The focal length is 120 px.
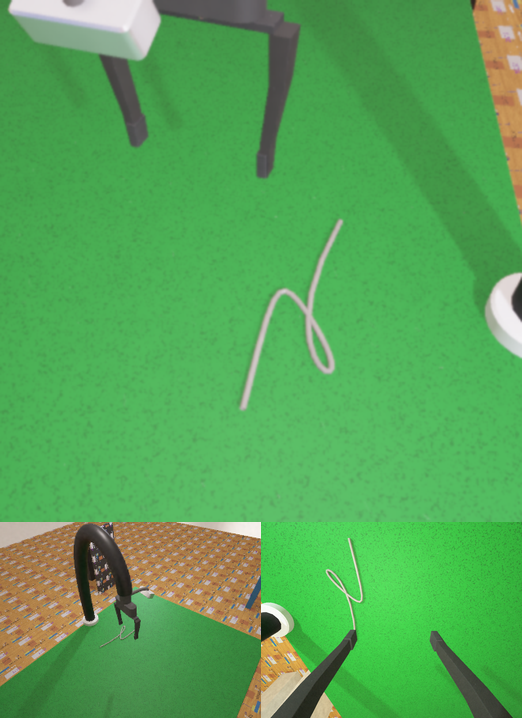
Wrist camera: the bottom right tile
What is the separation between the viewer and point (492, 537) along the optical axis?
23.3 cm

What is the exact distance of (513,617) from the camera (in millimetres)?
302

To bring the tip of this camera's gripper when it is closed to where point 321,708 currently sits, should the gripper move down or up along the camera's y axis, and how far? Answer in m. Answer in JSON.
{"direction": "down", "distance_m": 1.044}

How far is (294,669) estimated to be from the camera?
5.692ft

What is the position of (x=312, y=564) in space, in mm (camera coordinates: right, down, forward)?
(-169, -117, 262)

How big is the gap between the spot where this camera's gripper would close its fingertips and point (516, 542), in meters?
0.30

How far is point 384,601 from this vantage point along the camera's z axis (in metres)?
0.29

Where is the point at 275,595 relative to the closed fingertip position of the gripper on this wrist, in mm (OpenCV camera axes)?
(-278, -80, 120)

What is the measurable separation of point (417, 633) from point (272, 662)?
223.3 centimetres

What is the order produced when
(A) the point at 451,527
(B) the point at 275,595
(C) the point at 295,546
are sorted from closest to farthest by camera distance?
(A) the point at 451,527, (C) the point at 295,546, (B) the point at 275,595

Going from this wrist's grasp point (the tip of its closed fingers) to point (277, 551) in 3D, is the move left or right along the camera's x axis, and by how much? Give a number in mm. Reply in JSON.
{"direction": "left", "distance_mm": 236}

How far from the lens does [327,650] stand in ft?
1.19

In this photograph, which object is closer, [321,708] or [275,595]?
[275,595]

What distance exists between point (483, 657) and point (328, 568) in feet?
1.53

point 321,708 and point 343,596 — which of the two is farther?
point 321,708

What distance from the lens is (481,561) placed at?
251 millimetres

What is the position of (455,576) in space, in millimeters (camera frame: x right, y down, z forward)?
(139, -92, 265)

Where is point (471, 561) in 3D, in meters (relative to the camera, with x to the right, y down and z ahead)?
(0.164, -0.119, 0.252)

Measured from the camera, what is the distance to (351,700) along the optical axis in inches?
18.29

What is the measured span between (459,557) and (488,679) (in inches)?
15.35

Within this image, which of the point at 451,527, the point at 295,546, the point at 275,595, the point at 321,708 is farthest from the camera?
the point at 321,708

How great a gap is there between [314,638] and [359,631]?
0.437ft

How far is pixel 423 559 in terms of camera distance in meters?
0.25

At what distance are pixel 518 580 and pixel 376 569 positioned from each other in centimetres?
30.6

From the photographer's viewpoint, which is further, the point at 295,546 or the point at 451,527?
the point at 295,546

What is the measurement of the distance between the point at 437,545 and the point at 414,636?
8.39 inches

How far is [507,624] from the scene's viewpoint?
1.020ft
